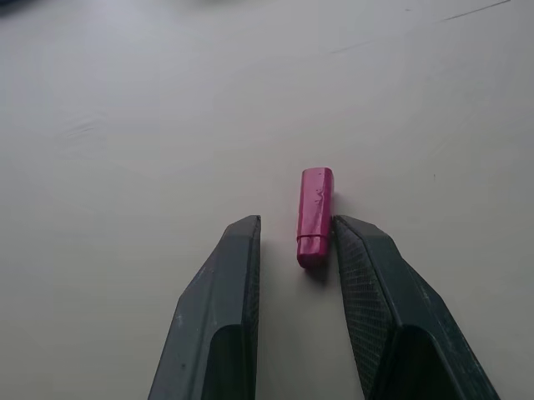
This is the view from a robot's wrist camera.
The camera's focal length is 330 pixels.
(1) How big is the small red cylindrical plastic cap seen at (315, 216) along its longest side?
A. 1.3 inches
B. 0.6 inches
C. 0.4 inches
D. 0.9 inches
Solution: A
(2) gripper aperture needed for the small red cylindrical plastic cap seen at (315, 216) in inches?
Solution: 0.4 inches
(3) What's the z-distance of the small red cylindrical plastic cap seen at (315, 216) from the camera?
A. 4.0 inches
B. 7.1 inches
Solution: A
